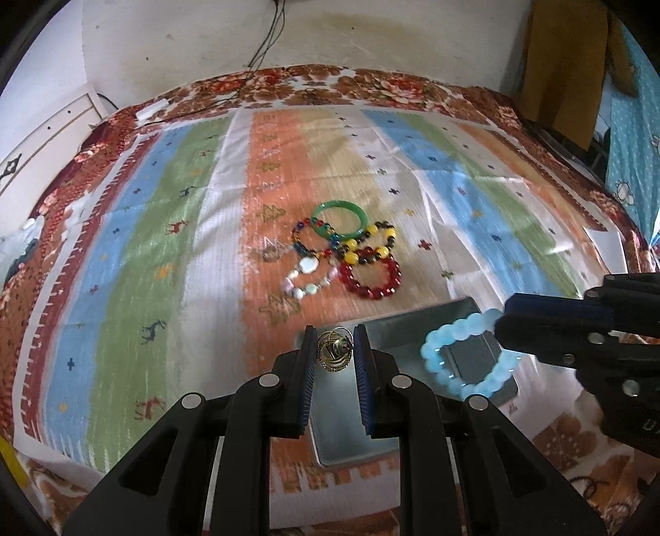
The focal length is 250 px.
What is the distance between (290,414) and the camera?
0.066 meters

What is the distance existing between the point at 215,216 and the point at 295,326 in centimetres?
20.1

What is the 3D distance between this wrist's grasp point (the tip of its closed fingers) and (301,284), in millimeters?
140

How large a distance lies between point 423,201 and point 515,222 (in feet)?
0.631

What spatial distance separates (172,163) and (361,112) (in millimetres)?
531

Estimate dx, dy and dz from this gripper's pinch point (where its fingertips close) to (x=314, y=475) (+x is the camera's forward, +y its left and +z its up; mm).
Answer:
(18, 15, -121)

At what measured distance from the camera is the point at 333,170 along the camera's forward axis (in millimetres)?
407

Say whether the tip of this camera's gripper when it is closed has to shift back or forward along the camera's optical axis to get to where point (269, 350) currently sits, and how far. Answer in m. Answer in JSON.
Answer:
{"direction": "forward", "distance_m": 0.085}

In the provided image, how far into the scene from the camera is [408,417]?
0.202 ft

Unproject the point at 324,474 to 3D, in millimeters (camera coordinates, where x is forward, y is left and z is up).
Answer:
(150, 8, -155)

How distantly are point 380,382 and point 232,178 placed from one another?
41.0 cm

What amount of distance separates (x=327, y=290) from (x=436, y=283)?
0.124 meters

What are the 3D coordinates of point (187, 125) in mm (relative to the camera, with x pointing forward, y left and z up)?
(557, 426, 426)

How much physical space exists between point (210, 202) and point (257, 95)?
0.608 m

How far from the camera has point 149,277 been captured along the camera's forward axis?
0.249 metres

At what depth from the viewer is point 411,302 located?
0.256m

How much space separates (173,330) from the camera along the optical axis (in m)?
0.213

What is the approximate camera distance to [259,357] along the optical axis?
8.25 inches

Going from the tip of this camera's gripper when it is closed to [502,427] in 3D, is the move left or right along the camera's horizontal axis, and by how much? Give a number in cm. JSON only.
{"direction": "right", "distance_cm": 4.8}

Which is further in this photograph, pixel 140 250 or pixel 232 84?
pixel 232 84

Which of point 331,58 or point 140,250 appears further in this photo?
point 331,58

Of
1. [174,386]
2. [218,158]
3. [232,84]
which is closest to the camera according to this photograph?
[174,386]

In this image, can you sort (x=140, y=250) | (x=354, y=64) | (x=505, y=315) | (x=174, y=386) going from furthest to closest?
(x=354, y=64) > (x=140, y=250) > (x=174, y=386) > (x=505, y=315)

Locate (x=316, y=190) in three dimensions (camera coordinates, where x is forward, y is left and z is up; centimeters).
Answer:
(37.0, 2.7, 12.4)

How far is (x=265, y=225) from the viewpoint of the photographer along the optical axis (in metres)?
0.317

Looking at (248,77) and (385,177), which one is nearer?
(385,177)

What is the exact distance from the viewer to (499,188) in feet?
1.438
